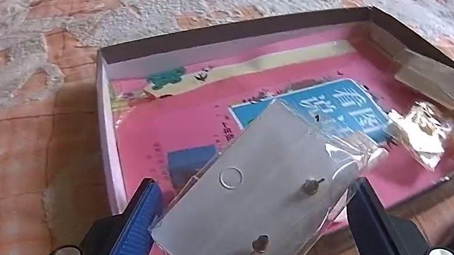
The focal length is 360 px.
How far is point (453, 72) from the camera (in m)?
0.296
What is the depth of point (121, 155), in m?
0.251
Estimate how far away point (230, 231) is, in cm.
10.4
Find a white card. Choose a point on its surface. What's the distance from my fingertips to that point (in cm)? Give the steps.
Where the fingertips would meet: pixel (251, 192), depth ≈ 13.1 cm
White card: pixel (251, 194), depth ≈ 11.1 cm
Forward = object depth - fingertip depth = 11.1 - 13.1 = -2.0 cm
Right of the fingertips ≈ 0.0 cm
Down from the fingertips ≈ -0.5 cm
Straight-line distance = sqrt(forward^2 + right^2 + down^2) = sqrt((-2.0)^2 + 0.0^2 + (-0.5)^2) = 2.1 cm
